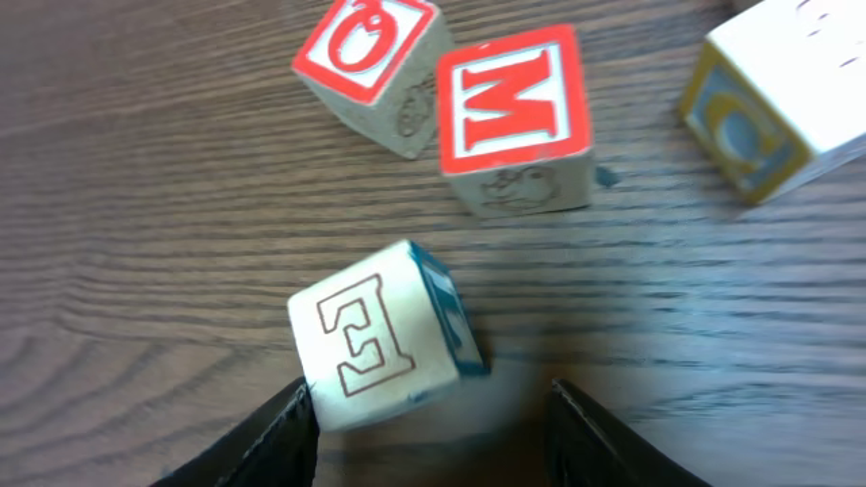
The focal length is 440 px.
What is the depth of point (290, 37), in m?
0.16
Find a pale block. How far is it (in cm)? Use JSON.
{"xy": [516, 137], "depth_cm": 8.8}
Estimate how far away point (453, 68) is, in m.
0.10
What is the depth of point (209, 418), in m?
0.13
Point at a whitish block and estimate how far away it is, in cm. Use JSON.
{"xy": [380, 323], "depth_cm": 8.7}
